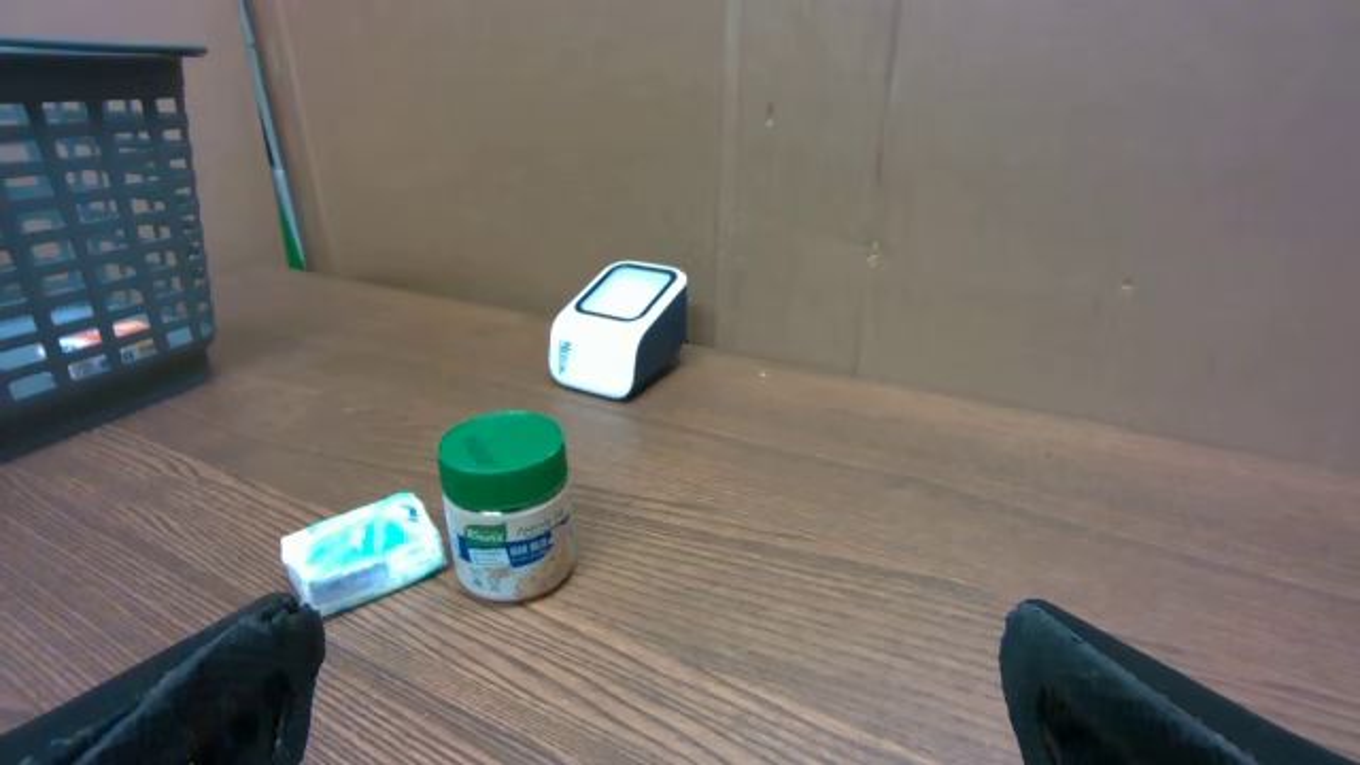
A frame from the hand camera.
The estimate for the length of the jar seen at (x=502, y=449) is 0.101m.
The width across the jar seen at (x=502, y=449) works out to 0.064m.
